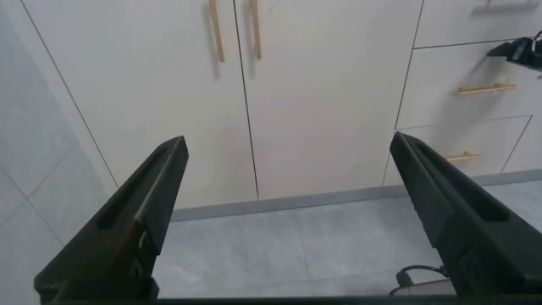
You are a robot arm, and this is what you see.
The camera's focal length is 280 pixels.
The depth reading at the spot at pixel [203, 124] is 724 millimeters.
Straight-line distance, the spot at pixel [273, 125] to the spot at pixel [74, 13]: 490 millimeters.
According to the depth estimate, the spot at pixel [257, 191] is 893 millimeters from the camera.
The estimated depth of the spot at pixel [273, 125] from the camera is 752 millimeters.
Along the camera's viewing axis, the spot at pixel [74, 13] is 540 millimeters out.
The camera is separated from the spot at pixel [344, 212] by 987 millimeters.
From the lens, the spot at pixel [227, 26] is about 592 millimeters away.
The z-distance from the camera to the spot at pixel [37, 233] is 543 millimeters.
